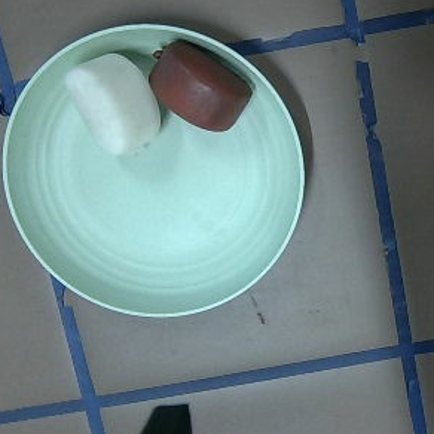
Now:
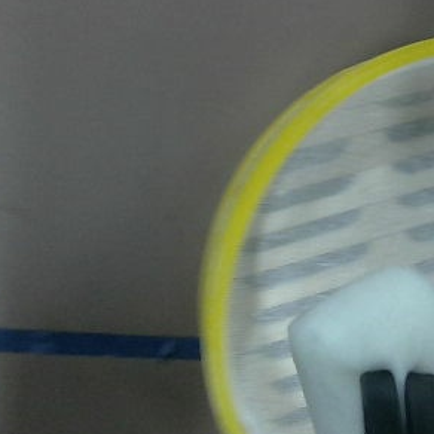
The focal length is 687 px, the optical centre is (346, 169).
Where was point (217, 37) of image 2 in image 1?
out of view
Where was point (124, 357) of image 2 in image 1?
out of view
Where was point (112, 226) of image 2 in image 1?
out of view
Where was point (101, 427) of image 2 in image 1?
out of view
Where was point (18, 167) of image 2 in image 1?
out of view
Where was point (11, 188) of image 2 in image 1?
out of view
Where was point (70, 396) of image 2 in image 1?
out of view
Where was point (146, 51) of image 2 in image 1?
out of view
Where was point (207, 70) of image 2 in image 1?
out of view
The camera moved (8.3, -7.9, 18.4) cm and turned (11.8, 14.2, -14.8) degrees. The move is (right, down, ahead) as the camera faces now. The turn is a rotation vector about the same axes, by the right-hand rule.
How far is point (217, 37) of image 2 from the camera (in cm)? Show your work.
Same point in image 1: out of view, so can't triangulate
Estimated depth ≈ 31.1 cm
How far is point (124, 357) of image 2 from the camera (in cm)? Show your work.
Same point in image 1: out of view, so can't triangulate
Estimated depth ≈ 30.5 cm
